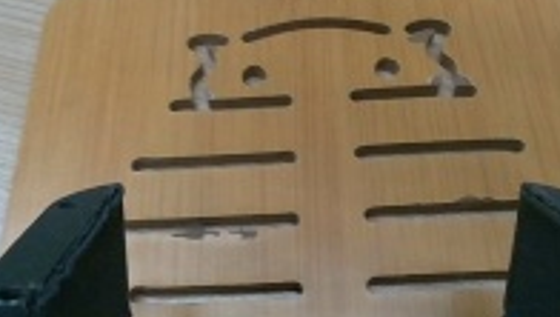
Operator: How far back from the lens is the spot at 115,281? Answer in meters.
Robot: around 0.087 meters
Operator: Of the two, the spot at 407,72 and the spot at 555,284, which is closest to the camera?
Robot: the spot at 555,284
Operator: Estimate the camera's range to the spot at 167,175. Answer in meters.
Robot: around 0.139 meters
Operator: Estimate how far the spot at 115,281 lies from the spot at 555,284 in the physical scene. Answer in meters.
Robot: around 0.061 meters
